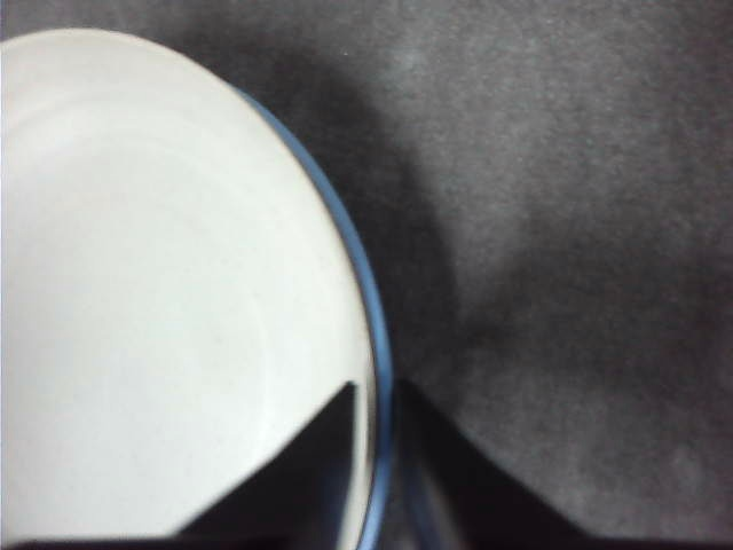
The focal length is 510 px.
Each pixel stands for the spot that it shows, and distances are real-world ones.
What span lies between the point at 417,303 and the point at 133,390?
101 millimetres

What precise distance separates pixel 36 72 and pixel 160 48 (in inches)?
2.21

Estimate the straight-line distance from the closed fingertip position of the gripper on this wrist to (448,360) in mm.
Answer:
27

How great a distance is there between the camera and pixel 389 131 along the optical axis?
0.151m

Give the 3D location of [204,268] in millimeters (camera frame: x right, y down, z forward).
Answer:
(-54, -2, 164)

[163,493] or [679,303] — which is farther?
[163,493]

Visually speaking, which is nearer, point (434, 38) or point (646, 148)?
point (646, 148)

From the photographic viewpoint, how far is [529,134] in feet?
0.446

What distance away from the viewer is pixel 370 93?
0.154 metres

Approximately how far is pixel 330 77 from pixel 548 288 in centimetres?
9.1

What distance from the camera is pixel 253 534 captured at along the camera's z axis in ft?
0.220

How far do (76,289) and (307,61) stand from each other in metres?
0.113

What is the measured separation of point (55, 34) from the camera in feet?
0.514

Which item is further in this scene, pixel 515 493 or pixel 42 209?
pixel 42 209

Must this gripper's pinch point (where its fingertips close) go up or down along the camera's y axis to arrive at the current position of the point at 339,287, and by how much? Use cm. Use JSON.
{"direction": "up", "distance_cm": 2.6}

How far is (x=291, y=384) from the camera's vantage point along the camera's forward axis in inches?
5.94

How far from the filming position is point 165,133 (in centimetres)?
16.5

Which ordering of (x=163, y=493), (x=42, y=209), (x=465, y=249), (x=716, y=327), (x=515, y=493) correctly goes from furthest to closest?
(x=42, y=209) → (x=163, y=493) → (x=465, y=249) → (x=716, y=327) → (x=515, y=493)

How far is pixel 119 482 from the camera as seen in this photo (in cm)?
17.1

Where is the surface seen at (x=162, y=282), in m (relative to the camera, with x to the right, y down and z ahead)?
(-0.070, 0.003, 0.170)

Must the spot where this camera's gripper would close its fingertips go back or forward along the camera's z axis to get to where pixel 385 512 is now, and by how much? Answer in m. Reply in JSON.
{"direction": "forward", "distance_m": 0.022}

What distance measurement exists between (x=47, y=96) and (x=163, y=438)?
0.119 metres

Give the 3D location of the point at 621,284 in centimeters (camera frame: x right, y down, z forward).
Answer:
(6.0, 0.3, 12.6)

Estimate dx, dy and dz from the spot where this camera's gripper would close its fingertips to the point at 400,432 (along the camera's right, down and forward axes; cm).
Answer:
(0.5, 0.8, 0.0)

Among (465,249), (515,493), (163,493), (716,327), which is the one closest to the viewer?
(515,493)

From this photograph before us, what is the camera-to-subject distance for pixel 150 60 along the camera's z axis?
5.95 inches

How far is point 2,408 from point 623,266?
0.704 ft
